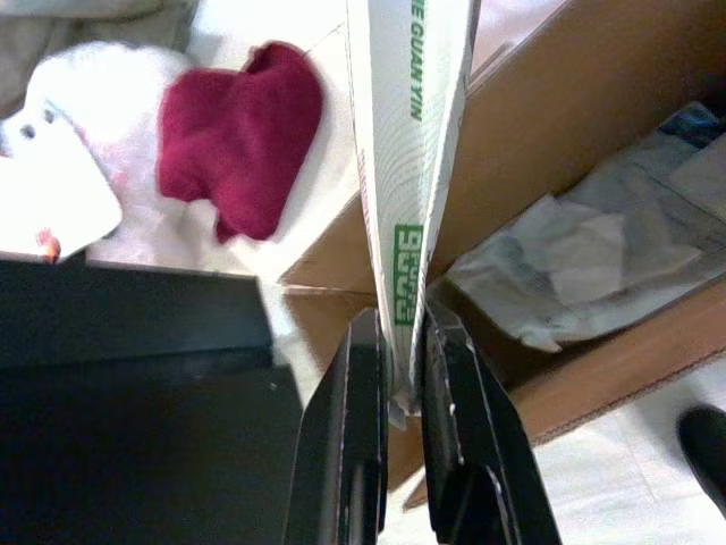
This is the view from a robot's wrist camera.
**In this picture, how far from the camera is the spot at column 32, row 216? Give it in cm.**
90.9 cm.

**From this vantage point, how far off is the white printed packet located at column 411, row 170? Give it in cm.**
7.6 cm.

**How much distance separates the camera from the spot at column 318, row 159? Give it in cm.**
86.7 cm.

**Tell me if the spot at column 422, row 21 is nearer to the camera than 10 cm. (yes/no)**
Yes.

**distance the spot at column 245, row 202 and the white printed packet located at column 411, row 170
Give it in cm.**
80.5 cm.

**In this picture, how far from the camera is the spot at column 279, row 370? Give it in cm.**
83.9 cm.

